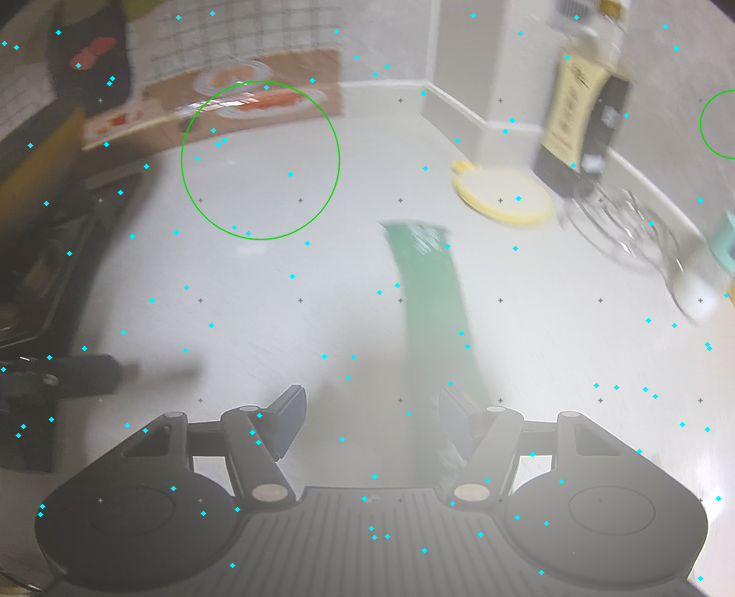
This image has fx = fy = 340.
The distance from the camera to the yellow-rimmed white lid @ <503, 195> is 32.7 centimetres.
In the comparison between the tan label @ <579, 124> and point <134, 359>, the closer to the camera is point <134, 359>.
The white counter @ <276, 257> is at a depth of 27.6 centimetres.
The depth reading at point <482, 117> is 37.2 centimetres.
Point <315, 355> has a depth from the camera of 21.8 centimetres.
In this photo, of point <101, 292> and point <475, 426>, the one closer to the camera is point <475, 426>.
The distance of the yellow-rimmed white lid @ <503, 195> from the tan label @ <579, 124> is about 13.7 centimetres.
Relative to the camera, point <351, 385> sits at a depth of 20.5 centimetres.
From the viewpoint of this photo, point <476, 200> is 32.0 centimetres away.
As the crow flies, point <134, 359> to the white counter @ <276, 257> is 14.2 centimetres.
